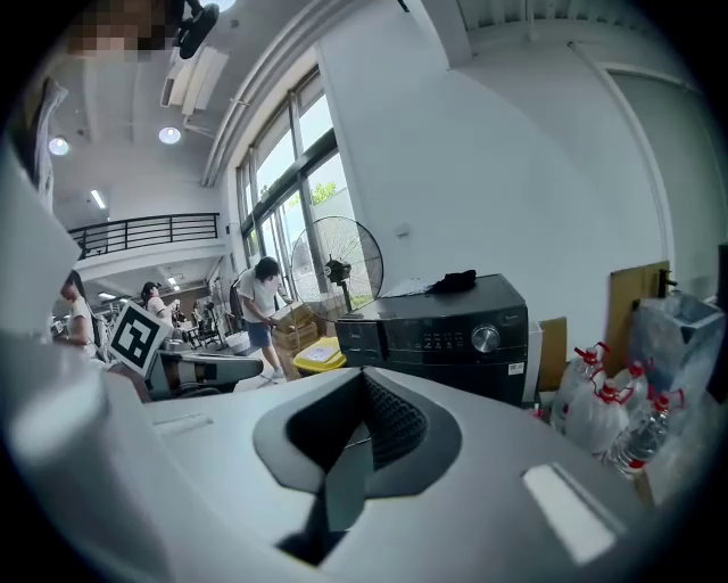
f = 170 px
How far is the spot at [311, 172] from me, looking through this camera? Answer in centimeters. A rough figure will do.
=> Approximately 211 cm.
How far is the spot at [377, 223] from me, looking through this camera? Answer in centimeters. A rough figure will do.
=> Approximately 134 cm.
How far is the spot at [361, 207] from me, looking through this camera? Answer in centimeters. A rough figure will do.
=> Approximately 139 cm.
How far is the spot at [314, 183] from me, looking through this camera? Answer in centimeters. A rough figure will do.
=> Approximately 212 cm.
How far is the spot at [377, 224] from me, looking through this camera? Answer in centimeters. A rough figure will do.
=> Approximately 134 cm.
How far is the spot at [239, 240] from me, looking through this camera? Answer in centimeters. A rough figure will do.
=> Approximately 364 cm.
